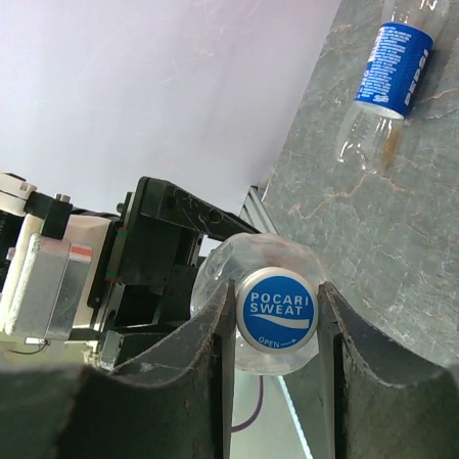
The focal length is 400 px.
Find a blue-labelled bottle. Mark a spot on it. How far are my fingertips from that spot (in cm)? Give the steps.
Where the fingertips would meet: at (278, 290), depth ≈ 14.9 cm
Blue-labelled bottle: at (414, 18), depth ≈ 40.5 cm
Forward = object depth - fingertip depth = 40.5 - 14.9 = 25.6 cm
Right of the fingertips ≈ 13.5 cm
Down from the fingertips ≈ -24.6 cm
Total distance = √(forward² + right² + down²) = √(25.6² + 13.5² + (-24.6)²) = 38.0 cm
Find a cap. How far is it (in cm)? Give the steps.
Location: (276, 297)
Opposite edges: (277, 267), (277, 353)
Span in the image = 353 - 267 = 86 px
Real span ≈ 2.9 cm
Depth = focal length · real span / span in the image = 400 · 2.9 / 86 = 13.5 cm
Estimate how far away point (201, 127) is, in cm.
73.6
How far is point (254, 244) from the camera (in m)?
0.177
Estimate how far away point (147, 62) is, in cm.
65.8
